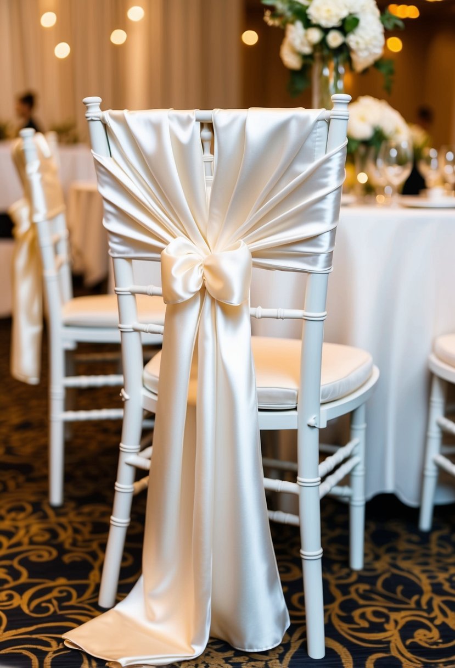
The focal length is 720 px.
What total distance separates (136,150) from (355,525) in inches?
42.2

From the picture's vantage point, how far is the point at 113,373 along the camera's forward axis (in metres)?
3.50

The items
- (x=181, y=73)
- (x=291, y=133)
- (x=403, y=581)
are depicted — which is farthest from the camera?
(x=181, y=73)

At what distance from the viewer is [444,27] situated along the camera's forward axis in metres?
10.8

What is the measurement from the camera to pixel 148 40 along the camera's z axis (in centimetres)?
864

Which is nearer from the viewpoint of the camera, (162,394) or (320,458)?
(162,394)

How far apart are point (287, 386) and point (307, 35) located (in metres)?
1.23

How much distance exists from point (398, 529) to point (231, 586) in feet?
2.62

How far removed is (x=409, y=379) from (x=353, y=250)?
1.34ft

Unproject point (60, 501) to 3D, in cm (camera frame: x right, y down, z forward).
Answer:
(-52, 52, 223)

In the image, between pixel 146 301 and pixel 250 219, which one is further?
pixel 146 301

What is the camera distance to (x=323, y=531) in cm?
208

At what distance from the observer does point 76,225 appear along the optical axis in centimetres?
473

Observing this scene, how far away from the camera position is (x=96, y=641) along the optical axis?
1523mm

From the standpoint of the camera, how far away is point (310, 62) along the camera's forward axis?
7.52 feet

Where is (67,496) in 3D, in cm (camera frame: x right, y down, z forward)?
(-52, 53, 231)

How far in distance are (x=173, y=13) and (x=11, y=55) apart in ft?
6.71

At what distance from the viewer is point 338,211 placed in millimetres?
1377

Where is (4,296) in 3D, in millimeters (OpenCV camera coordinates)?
(-1519, -256, 4879)

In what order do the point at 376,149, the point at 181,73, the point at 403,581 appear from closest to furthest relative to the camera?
the point at 403,581, the point at 376,149, the point at 181,73

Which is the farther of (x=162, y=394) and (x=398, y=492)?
(x=398, y=492)

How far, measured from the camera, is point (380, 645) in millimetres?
1556

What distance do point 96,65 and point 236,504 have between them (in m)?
8.03
